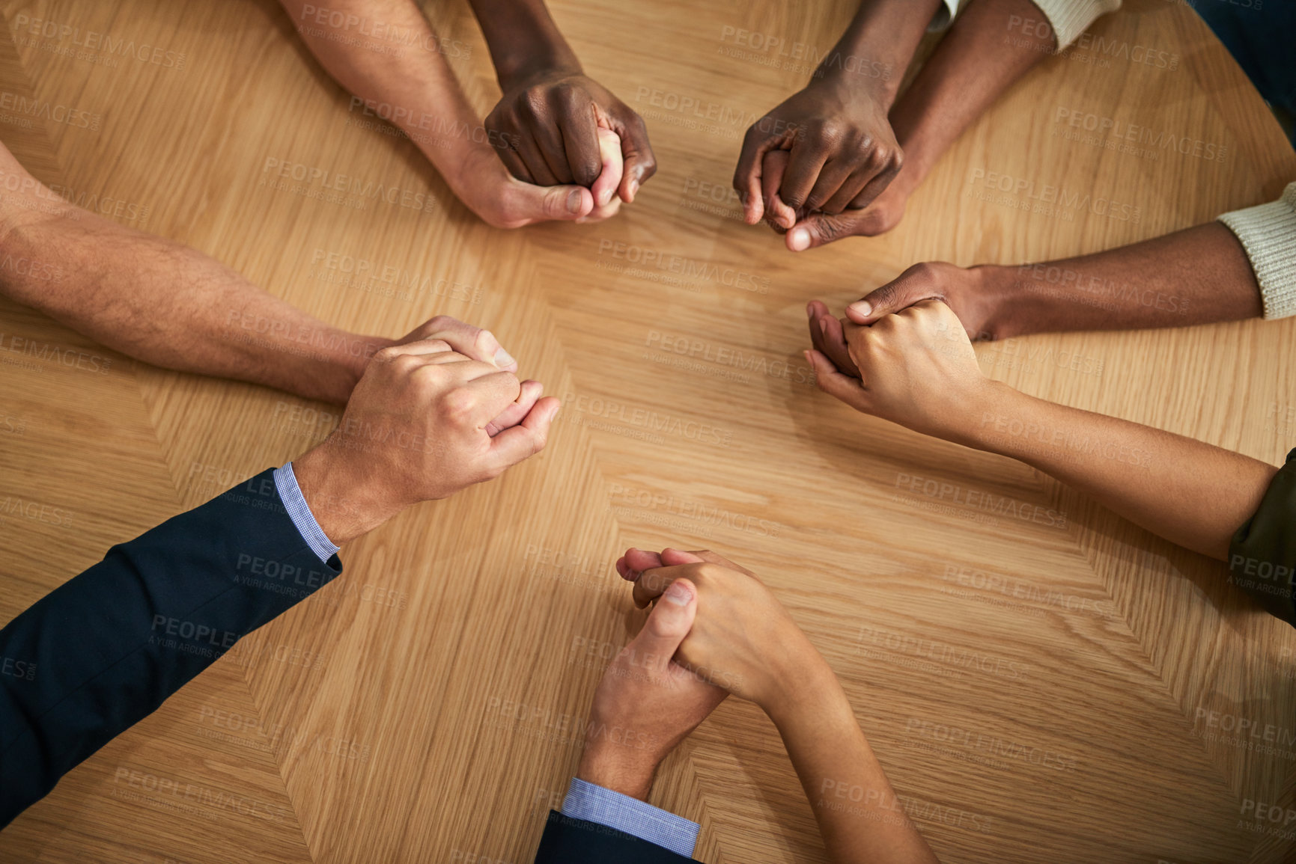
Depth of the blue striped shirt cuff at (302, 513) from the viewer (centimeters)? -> It's about 56 cm away.
